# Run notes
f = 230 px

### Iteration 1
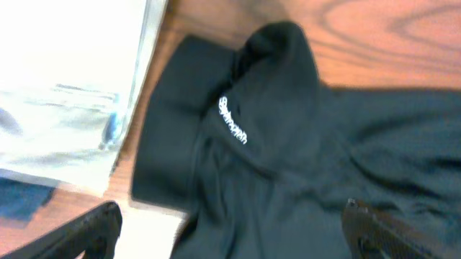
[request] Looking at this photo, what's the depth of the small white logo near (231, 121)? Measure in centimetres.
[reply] 25.8

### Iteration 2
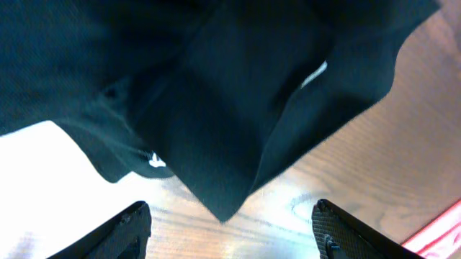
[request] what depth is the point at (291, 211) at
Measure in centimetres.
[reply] 27.5
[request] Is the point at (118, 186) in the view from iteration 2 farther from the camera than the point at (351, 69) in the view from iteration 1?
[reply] no
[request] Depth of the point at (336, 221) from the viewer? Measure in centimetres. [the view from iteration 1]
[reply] 29.0
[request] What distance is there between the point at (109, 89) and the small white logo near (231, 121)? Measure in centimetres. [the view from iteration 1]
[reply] 12.2
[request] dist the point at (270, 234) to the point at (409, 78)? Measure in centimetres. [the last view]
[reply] 22.6
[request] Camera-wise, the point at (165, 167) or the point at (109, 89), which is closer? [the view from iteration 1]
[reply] point at (109, 89)
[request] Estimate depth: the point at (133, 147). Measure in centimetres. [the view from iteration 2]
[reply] 12.3
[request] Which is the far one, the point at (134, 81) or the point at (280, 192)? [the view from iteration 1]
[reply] point at (280, 192)
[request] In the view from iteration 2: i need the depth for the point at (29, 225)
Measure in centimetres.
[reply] 18.8
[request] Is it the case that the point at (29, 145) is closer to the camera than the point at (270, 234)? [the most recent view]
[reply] yes
